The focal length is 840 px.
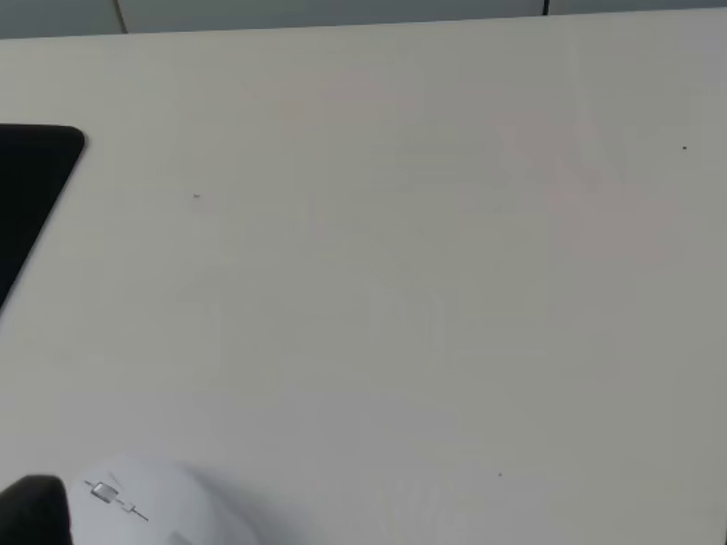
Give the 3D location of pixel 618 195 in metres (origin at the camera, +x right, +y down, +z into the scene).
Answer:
(0.156, -0.047, 0.517)

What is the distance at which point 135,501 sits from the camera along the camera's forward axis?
14.07 inches

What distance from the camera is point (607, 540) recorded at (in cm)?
37.6

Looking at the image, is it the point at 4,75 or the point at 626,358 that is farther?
the point at 4,75

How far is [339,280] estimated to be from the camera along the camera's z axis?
47.9 cm

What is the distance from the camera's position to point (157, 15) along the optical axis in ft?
2.47

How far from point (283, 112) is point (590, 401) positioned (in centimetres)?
29.0

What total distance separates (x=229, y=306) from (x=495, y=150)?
0.20m

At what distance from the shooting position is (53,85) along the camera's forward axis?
2.019ft

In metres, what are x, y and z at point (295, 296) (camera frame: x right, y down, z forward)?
(-0.038, 0.014, 0.472)

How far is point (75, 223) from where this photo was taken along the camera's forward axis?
51.6 cm

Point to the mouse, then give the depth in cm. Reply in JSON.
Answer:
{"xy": [169, 537], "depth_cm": 34.4}

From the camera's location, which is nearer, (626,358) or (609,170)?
(626,358)

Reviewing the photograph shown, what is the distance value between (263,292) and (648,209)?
23.5 cm

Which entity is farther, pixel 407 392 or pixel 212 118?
pixel 212 118

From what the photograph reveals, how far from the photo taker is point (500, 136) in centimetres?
55.7

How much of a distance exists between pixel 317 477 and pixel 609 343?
0.17 meters

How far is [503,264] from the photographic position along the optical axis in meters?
0.48
